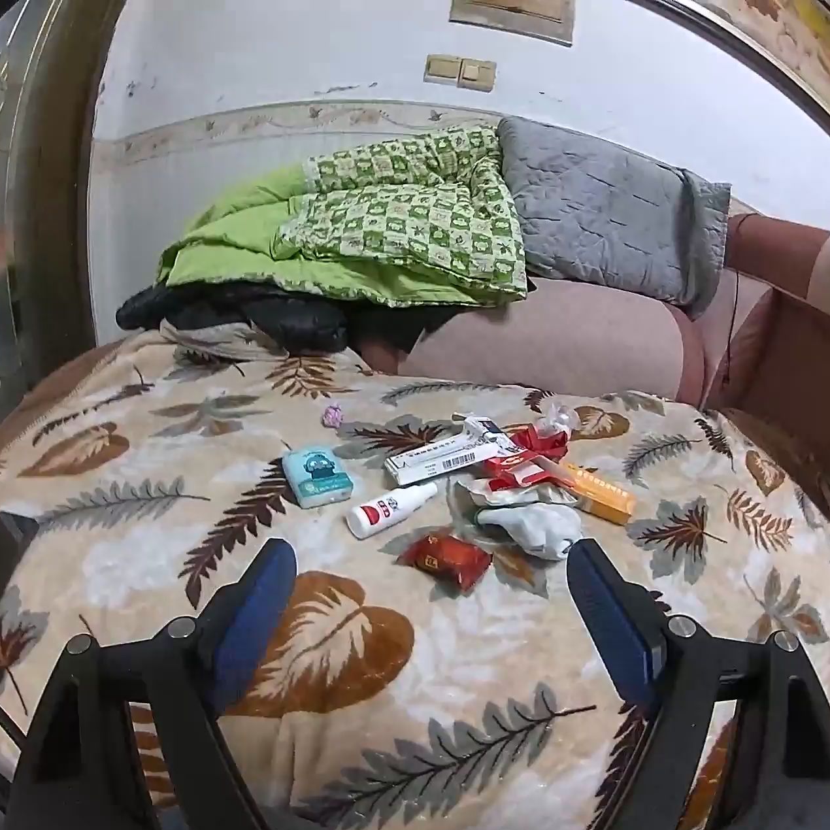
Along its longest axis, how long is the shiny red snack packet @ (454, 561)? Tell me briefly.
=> Approximately 6.3 centimetres.
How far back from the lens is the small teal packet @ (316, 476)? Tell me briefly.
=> Approximately 38.1 centimetres.
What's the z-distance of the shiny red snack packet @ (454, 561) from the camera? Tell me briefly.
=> Around 30.5 centimetres.
